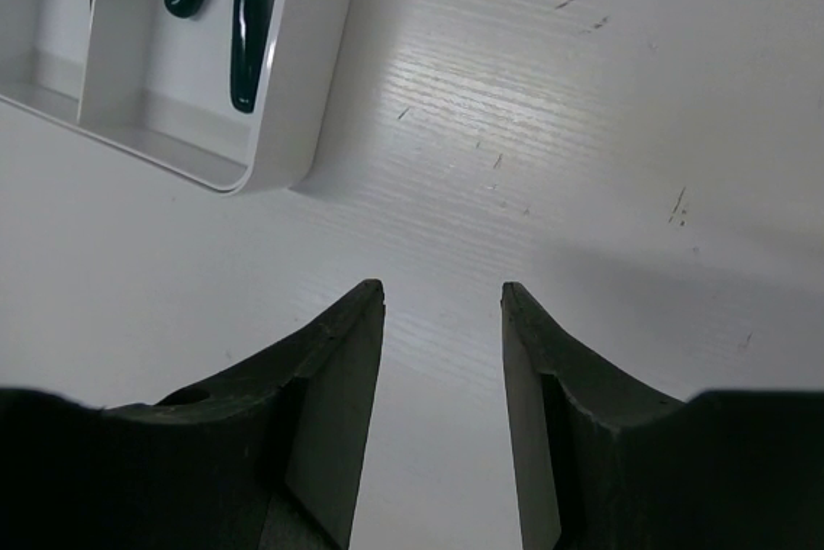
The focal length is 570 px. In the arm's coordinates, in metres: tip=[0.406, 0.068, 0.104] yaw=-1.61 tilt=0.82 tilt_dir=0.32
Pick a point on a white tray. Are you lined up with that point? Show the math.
White tray: at (132, 76)
Going straight down, the gripper lands at: (527, 244)
Offset right in the picture ~ -0.200 m
Offset up in the picture ~ 0.074 m
Picture right, in the arm's axes = (cos(yaw), sin(yaw)) = (cos(-1.61), sin(-1.61)) = (-0.039, -0.999)
Picture up, in the arm's axes = (-sin(yaw), cos(yaw)) = (0.999, -0.039)
Move = offset right * picture right + offset up * picture up = -0.200 * (-0.039, -0.999) + 0.074 * (0.999, -0.039) = (0.082, 0.197) m
Goal = tip + move = (0.406, 0.068) + (0.082, 0.197) = (0.488, 0.265) m
Distance to move = sqrt(0.082**2 + 0.197**2) = 0.213 m
Lined up (within 0.02 m)? 0.213 >= 0.02, so no
